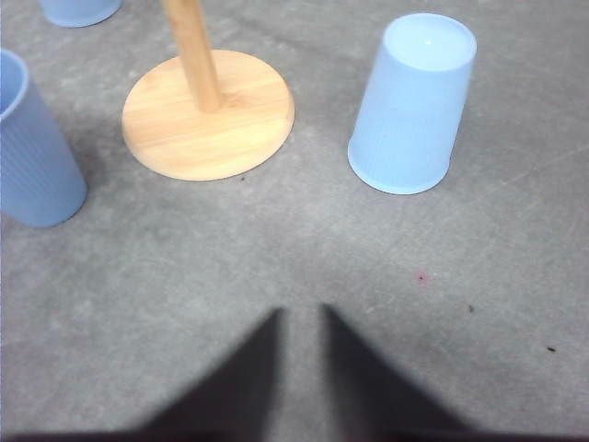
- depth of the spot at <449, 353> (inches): 10.5
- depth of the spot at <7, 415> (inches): 9.8
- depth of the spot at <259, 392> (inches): 3.2
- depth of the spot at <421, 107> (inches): 10.5
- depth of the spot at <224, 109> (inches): 14.2
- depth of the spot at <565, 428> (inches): 9.6
